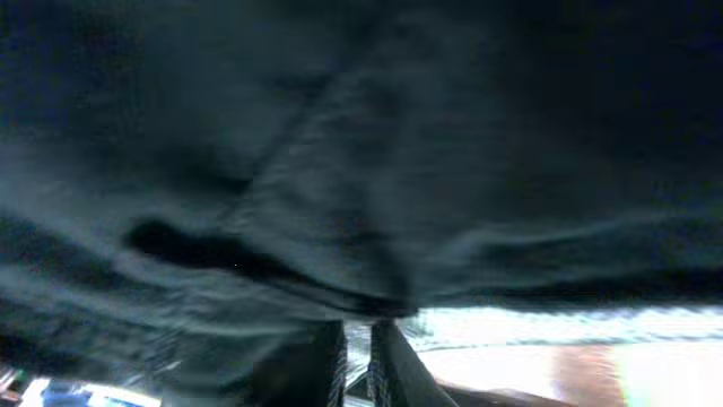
**Question:** Where along the depth axis is the black cloth located at (339, 170), counting from the camera (centimeters)? Just the number.
**Answer:** 7.9

**Question:** Where along the depth axis is the spot at (312, 52), counting from the camera (centimeters)? Just the number.
**Answer:** 6.0

**Question:** Where along the depth axis is the spot at (397, 85), counting from the camera (centimeters)? Just the number.
**Answer:** 6.3

